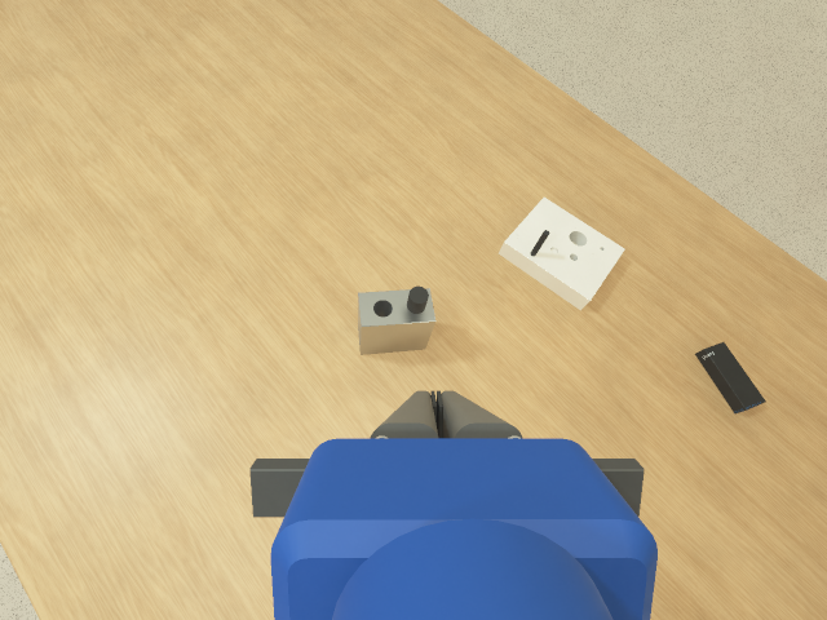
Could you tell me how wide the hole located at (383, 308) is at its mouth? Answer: 0.7 inches
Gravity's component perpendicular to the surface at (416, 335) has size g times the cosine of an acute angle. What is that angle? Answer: 90°
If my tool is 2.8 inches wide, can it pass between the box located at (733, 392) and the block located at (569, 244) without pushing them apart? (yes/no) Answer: yes
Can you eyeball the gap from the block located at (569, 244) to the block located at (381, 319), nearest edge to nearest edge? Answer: 5.6 inches
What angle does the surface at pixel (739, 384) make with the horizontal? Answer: 1°
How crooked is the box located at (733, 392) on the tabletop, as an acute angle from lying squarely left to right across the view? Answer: 70°
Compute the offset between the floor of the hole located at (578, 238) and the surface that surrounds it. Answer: 0.8 inches
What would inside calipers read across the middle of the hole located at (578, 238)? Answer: 0.9 inches
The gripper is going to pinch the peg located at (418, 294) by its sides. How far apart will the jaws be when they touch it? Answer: 0.7 inches
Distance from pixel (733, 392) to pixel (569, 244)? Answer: 9.6 inches
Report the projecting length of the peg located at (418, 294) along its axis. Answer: 0.8 inches
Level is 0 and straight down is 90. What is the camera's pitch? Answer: 62°
